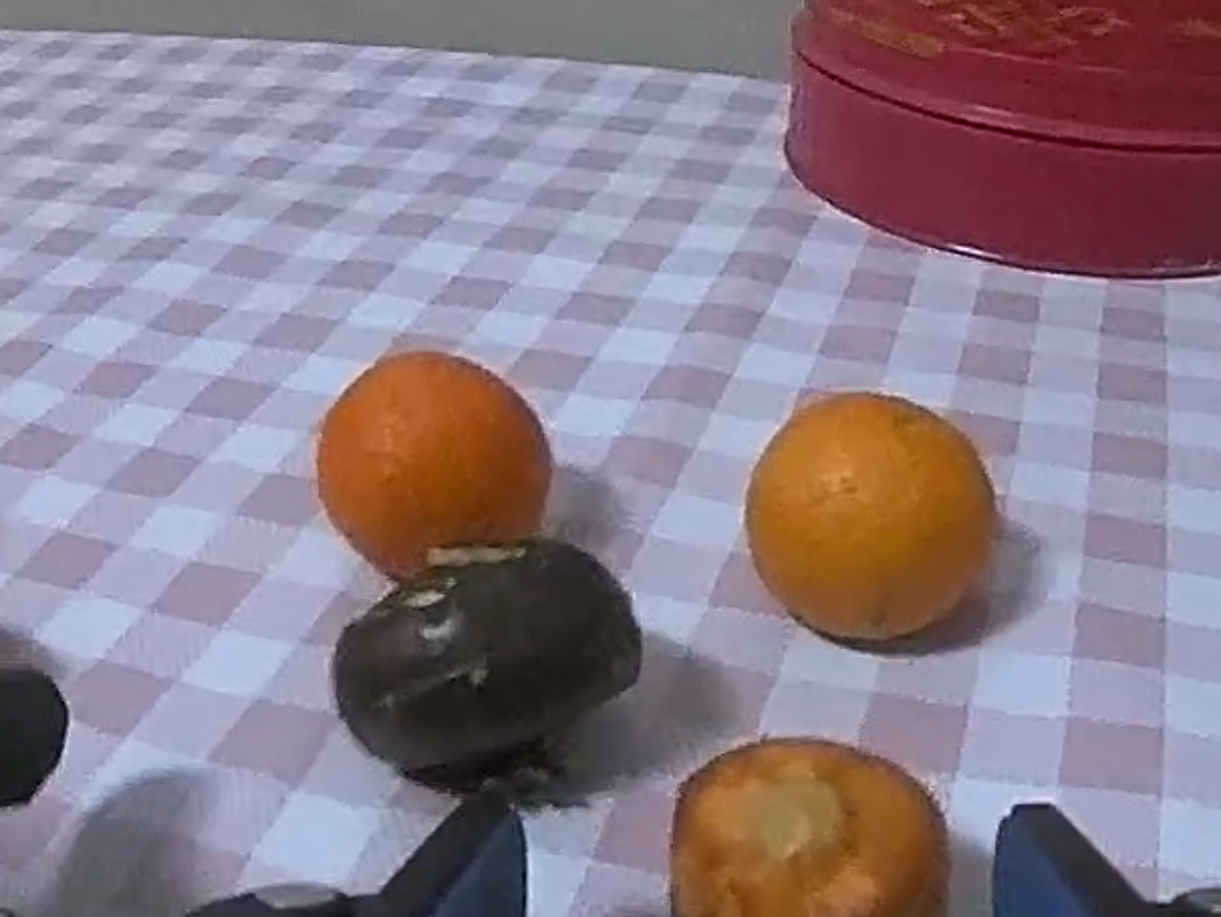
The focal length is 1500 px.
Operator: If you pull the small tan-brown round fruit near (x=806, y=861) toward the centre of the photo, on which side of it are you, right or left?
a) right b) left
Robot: b
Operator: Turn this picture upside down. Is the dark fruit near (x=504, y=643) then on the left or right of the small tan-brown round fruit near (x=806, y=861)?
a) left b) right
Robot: b
